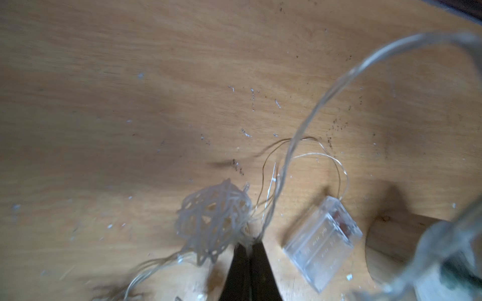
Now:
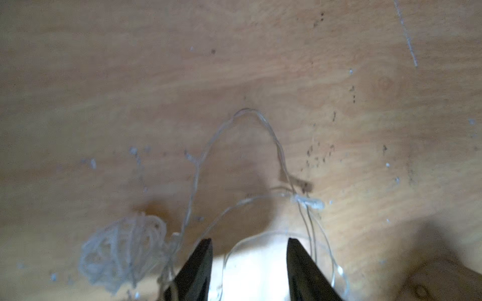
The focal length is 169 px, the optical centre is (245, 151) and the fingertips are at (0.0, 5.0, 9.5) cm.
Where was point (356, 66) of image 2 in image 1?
[364, 86]
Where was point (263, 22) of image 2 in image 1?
[322, 51]
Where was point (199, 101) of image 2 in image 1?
[286, 77]
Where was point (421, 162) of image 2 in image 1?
[393, 149]
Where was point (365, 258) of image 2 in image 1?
[356, 192]
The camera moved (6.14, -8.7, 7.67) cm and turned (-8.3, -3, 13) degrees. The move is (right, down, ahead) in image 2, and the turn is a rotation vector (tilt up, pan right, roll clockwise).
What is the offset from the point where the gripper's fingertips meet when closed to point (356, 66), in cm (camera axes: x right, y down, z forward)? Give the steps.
In image 1: (364, 86)
Lens distortion: small
Without the rotation = (364, 86) rotated by (8.3, 3, -13) degrees = (366, 23)
Disparity in y = 23 - 66 = -43 px
Pixels from centre = 23 - 151 = -128 px
Depth = (focal length * move down - pixels from centre * move ahead) / disparity = (169 * (-8.7) - (-128) * 7.67) / (-43) = (-1470.3 - (-981.76)) / (-43) = -488.54 / (-43) = 11.4 cm
Right of the camera ≈ 7.6 cm
Down from the camera ≈ -5.4 cm
From the fingertips = (right, down, depth) - fingertips = (7.6, -5.4, 11.4) - (0.0, 5.0, 9.5) = (7.6, -10.4, 1.9) cm
Between the fingers? no
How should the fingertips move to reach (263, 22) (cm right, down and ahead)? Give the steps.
In image 1: (322, 51)
Lens distortion: small
Without the rotation = (322, 51) rotated by (8.3, 3, -13) degrees = (311, -7)
Disparity in x = 311 - 263 = 48 px
Pixels from centre = 311 - 245 = 66 px
Depth = (focal length * move right - pixels from centre * move ahead) / disparity = (169 * 6.14 - 66 * 7.67) / 48 = (1037.66 - 506.22) / 48 = 531.44 / 48 = 11.1 cm
Right of the camera ≈ 1.2 cm
Down from the camera ≈ -7.9 cm
From the fingertips = (right, down, depth) - fingertips = (1.2, -7.9, 11.1) - (0.0, 5.0, 9.5) = (1.2, -12.9, 1.6) cm
Between the fingers? no
